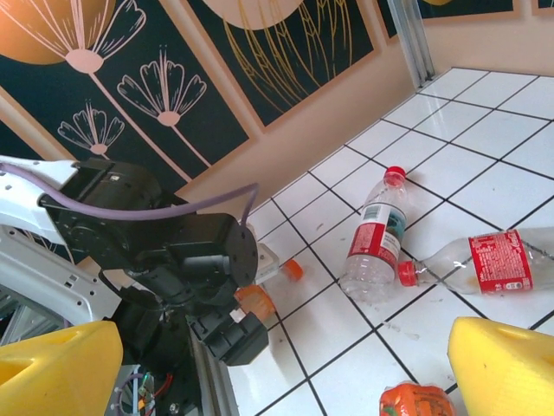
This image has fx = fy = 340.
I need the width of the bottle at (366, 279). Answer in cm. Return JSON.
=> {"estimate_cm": 5.6}
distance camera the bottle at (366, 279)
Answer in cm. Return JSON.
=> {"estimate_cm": 42.1}
